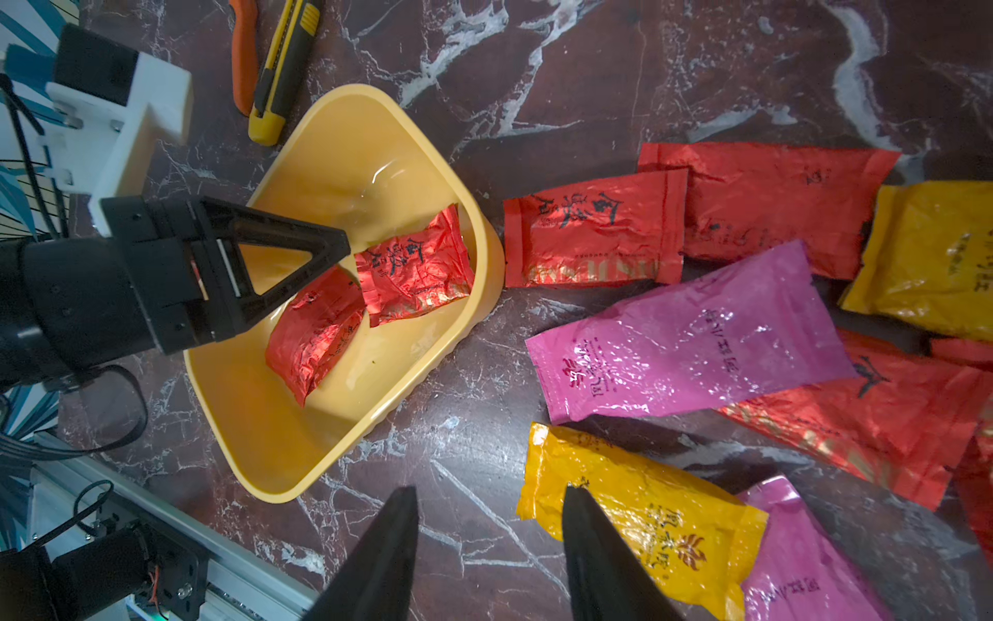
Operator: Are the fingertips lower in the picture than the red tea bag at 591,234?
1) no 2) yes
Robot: 2)
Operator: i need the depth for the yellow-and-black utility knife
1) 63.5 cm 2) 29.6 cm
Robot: 2)
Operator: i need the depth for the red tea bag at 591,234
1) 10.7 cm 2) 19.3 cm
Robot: 2)
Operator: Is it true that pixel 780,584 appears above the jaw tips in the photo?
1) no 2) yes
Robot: 1)
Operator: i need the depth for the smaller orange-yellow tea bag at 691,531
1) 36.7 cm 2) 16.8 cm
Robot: 2)
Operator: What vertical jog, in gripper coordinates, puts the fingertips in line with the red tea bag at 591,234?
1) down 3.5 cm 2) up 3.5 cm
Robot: 2)
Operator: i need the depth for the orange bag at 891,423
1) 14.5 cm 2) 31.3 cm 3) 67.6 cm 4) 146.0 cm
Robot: 1)
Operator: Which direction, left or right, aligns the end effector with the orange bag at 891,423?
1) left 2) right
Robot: 2)
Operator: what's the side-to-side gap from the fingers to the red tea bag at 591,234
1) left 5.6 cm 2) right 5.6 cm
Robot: 2)
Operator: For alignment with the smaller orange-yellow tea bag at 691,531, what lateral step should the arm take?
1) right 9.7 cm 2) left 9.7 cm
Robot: 1)
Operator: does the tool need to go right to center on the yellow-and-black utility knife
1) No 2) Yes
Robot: 1)
